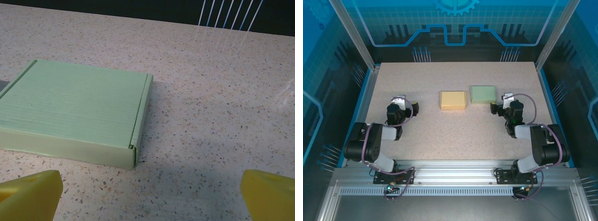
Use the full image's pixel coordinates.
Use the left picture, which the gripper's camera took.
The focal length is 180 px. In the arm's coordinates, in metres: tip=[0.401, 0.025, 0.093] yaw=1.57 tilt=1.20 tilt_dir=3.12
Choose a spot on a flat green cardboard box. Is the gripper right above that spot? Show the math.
Flat green cardboard box: pixel (74, 108)
Where the gripper would land: (144, 217)
Error right in the picture ~ -0.072 m
Error up in the picture ~ 0.084 m
Picture right, in the arm's axes = (cos(yaw), sin(yaw)) = (cos(1.57), sin(1.57)) = (0.001, 1.000)
Picture up, in the arm's axes = (-sin(yaw), cos(yaw)) = (-1.000, 0.001)
Move = error right * picture right + error up * picture up = -0.072 * (0.001, 1.000) + 0.084 * (-1.000, 0.001) = (-0.084, -0.072) m
Target = tip + move = (0.401, 0.025) + (-0.084, -0.072) = (0.317, -0.047) m
Distance to move = sqrt((-0.084)**2 + (-0.072)**2) = 0.111 m
Lined up (within 0.02 m)? 0.111 >= 0.02, so no
